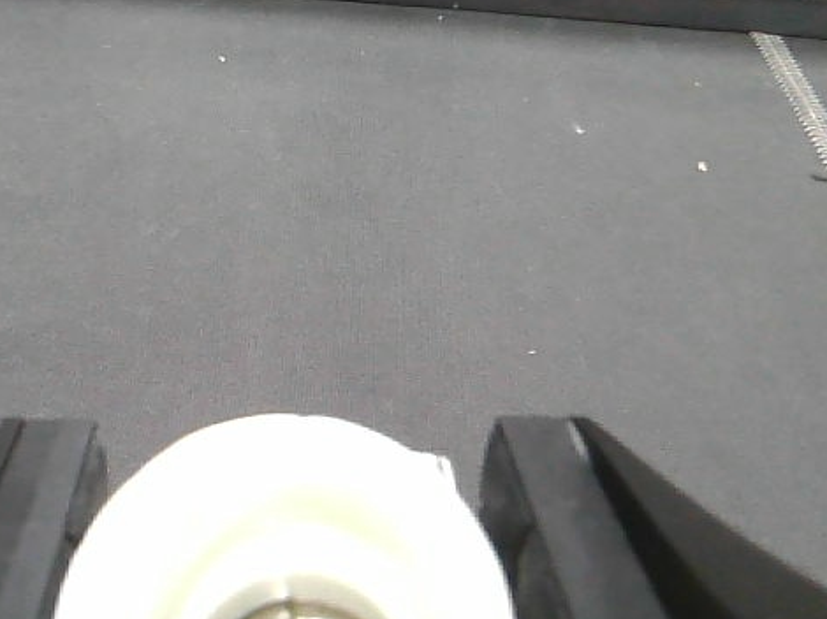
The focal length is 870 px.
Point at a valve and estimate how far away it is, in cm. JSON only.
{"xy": [285, 554], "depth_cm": 10.1}
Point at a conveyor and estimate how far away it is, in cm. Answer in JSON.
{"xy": [259, 166], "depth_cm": 67.4}
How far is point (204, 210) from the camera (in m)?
0.64
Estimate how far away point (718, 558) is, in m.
0.08
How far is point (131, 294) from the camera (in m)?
0.57
